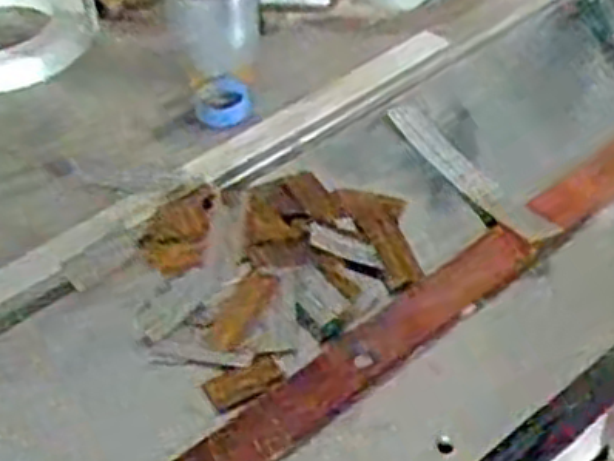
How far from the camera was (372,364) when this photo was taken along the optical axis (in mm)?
503

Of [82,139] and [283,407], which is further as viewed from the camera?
[82,139]

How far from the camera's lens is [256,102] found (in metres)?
0.644

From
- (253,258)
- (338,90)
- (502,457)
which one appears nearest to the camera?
(502,457)

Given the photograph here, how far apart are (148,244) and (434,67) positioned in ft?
0.772

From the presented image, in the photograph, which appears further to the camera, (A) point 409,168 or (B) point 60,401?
(A) point 409,168

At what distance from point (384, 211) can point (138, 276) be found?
135 mm

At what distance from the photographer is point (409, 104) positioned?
0.682 metres

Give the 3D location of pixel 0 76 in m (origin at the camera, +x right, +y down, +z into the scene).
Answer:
(-0.190, -0.096, 0.672)

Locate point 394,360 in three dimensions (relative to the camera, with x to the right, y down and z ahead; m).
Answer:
(0.041, 0.061, 0.508)

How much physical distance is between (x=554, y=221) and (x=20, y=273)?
280mm

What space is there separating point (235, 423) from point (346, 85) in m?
0.263

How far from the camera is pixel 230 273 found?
53.2cm

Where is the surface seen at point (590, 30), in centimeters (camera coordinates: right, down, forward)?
(19.6, -13.8, 75.2)

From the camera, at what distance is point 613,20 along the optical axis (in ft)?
2.494

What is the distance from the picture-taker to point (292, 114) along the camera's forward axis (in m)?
0.640

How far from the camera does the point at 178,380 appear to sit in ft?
1.632

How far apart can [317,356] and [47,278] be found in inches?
5.86

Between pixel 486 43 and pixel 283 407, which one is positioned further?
pixel 486 43

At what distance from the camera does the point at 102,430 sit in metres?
0.486

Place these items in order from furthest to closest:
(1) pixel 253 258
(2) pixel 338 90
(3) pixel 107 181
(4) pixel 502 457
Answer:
(2) pixel 338 90 → (3) pixel 107 181 → (1) pixel 253 258 → (4) pixel 502 457

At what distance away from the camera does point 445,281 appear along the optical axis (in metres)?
0.538

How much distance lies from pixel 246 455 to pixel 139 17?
0.324 m
